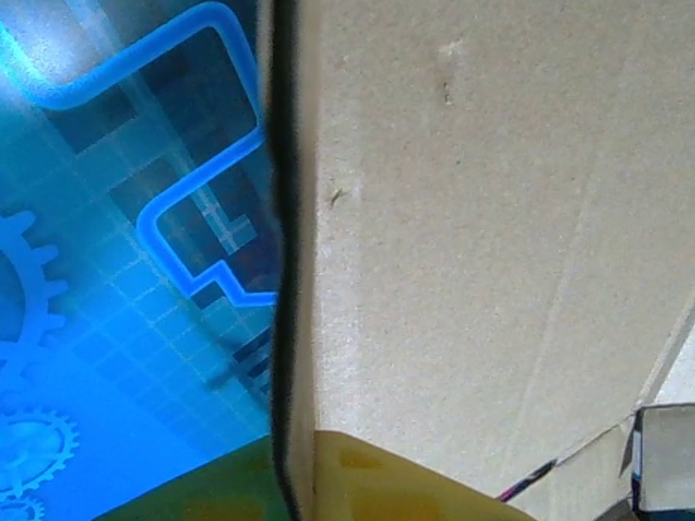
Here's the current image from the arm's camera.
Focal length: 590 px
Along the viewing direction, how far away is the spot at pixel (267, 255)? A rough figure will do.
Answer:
579 millimeters
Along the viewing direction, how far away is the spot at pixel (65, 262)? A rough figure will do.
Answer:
447 millimeters
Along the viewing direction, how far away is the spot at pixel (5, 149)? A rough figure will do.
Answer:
369 millimeters
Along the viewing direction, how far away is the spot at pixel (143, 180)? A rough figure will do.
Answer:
446 millimeters
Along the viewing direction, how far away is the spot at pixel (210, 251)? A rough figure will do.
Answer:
531 millimeters
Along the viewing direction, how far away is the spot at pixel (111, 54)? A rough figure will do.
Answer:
375 millimeters
